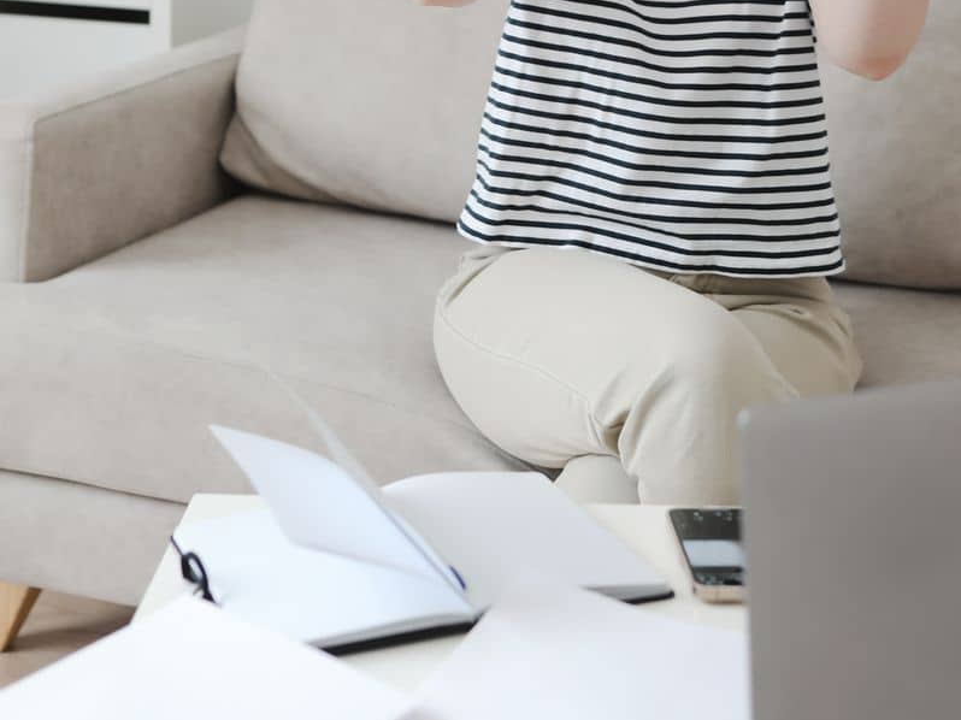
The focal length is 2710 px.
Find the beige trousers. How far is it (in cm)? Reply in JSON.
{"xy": [630, 367], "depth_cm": 205.4}
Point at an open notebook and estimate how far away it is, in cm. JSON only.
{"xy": [395, 544], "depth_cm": 160.0}
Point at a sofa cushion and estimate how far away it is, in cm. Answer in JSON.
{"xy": [432, 66], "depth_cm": 273.1}
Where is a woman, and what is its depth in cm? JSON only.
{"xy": [659, 76], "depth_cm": 225.7}
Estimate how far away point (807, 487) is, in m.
1.388
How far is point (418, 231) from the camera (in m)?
2.734
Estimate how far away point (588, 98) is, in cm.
226.8
